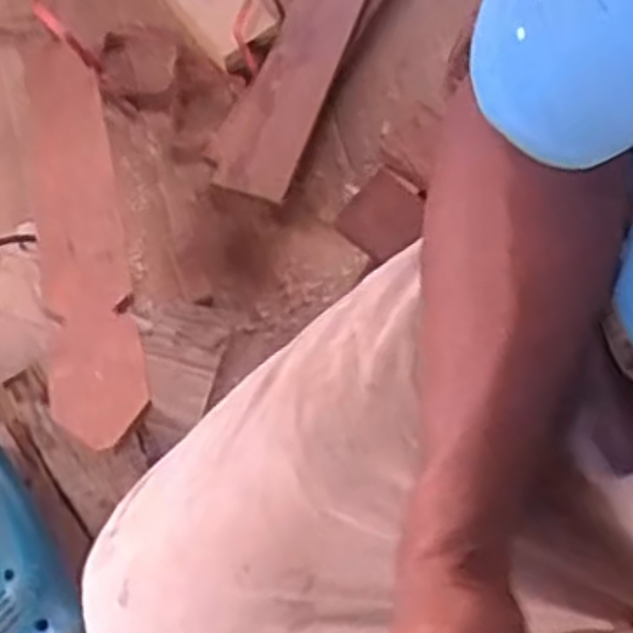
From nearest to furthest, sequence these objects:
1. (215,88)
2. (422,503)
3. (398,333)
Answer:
(422,503) → (398,333) → (215,88)

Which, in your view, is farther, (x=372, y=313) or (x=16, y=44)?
(x=16, y=44)

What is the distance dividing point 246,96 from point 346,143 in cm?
9.7

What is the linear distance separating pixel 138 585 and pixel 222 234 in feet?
1.326

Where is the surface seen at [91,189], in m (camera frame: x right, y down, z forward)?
(-0.176, -0.100, 0.788)

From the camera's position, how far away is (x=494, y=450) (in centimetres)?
44.2

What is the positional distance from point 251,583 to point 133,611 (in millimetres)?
66

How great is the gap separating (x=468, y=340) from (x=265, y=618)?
17.5 cm

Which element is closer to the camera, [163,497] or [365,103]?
[163,497]

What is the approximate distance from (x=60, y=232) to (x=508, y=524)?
45.1 cm

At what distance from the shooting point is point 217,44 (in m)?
0.913

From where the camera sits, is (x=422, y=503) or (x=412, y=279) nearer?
(x=422, y=503)

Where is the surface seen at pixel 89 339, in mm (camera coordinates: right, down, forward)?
(-155, 16, 694)

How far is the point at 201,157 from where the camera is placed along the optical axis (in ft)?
2.967

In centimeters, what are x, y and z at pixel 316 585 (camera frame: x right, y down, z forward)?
(0.0, 13.0, 50.7)

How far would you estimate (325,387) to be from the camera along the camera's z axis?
1.698ft

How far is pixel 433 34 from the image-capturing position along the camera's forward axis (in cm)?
91.5

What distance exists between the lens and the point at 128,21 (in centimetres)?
94.8

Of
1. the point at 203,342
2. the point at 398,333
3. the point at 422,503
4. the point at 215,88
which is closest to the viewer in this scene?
the point at 422,503

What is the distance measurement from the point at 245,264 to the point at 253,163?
0.087 m

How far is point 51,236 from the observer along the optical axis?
0.767 metres

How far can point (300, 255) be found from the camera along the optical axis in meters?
0.866

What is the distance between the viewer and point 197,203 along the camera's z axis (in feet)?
2.865
